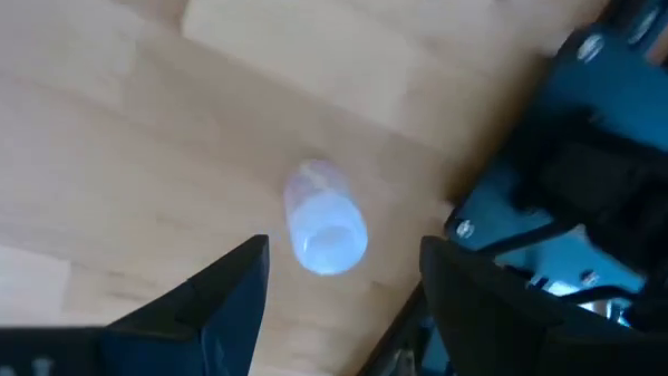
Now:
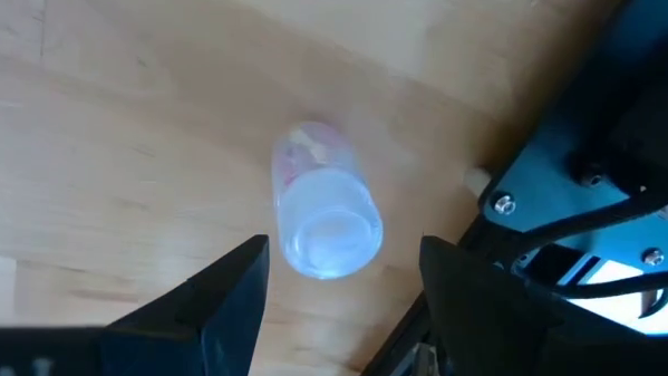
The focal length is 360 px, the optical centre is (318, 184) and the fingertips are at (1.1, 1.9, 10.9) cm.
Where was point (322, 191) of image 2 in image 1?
[325, 208]
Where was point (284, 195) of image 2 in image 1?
[297, 212]
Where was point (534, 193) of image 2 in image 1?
[487, 220]
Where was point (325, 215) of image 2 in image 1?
[325, 228]
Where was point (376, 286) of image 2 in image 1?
[365, 299]
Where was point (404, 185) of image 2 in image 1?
[387, 212]
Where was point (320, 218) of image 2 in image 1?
[321, 230]
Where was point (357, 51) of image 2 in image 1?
[353, 109]
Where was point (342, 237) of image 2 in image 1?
[337, 245]
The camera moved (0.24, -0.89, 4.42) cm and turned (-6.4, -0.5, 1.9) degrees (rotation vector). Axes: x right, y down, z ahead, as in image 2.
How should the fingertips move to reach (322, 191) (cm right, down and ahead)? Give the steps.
Match in image 1: (325, 208)
Lens distortion: small
Without the rotation = (325, 208) rotated by (6.4, 0.5, -1.9) degrees = (328, 167)
Parallax in y = 167 - 191 = -24 px
Pixels from centre = 167 - 184 = -17 px
Depth = (focal length × move down - pixels from centre × move ahead) / parallax = (360 × (-0.89) - (-17) × 4.42) / (-24) = (-320.4 - (-75.14)) / (-24) = -245.26 / (-24) = 10.2 cm
Right of the camera = (x - centre x) × depth / focal length = (322 - 318) × 10.2 / 360 = 0.1 cm
Down from the camera = (y - centre y) × depth / focal length = (191 - 184) × 10.2 / 360 = 0.2 cm
Offset = (right, down, depth) - fingertips = (0.1, 0.2, 10.2) - (1.1, 1.9, 10.9) = (-1.0, -1.7, -0.7) cm
If I closed now, would that point be between the fingertips? maybe
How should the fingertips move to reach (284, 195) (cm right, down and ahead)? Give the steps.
Match in image 1: (297, 212)
Lens distortion: small
Without the rotation = (297, 212) rotated by (6.4, 0.5, -1.9) degrees = (300, 172)
Parallax in y = 172 - 195 = -23 px
Pixels from centre = 172 - 184 = -12 px
Depth = (focal length × move down - pixels from centre × move ahead) / parallax = (360 × (-0.89) - (-12) × 4.42) / (-23) = (-320.4 - (-53.04)) / (-23) = -267.36 / (-23) = 11.6 cm
Right of the camera = (x - centre x) × depth / focal length = (284 - 318) × 11.6 / 360 = -1.1 cm
Down from the camera = (y - centre y) × depth / focal length = (195 - 184) × 11.6 / 360 = 0.4 cm
Offset = (right, down, depth) - fingertips = (-1.1, 0.4, 11.6) - (1.1, 1.9, 10.9) = (-2.2, -1.5, 0.7) cm
If I closed now, would that point be between the fingertips? maybe
